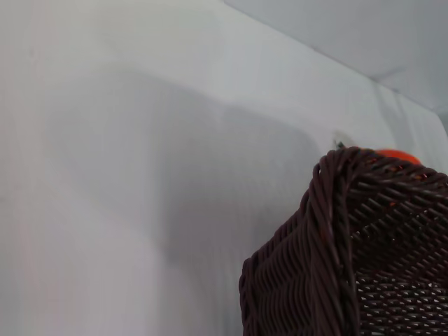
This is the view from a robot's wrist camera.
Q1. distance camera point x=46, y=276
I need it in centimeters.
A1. The depth of point x=46, y=276 is 22.0 cm.

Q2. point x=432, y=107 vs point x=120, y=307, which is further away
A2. For point x=432, y=107 versus point x=120, y=307, the deeper object is point x=432, y=107.

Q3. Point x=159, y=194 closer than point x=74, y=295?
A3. no

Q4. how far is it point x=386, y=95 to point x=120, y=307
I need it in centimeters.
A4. The distance from point x=386, y=95 to point x=120, y=307 is 49.6 cm.

